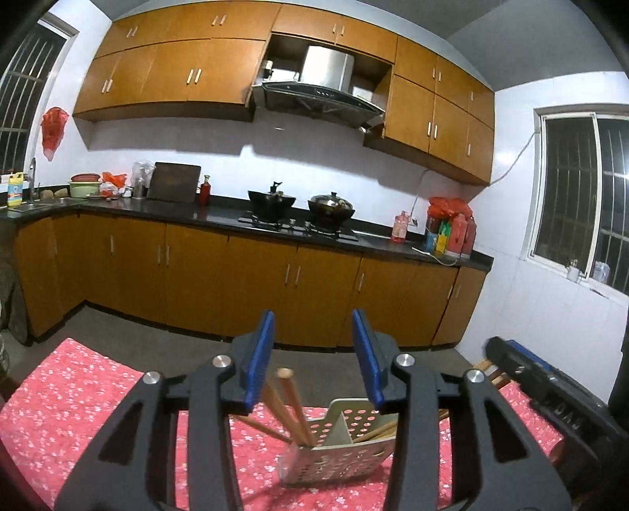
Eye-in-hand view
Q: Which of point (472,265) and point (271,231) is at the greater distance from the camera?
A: Point (472,265).
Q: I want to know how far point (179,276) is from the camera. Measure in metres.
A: 1.27 metres.
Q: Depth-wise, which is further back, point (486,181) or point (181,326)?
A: Point (486,181).
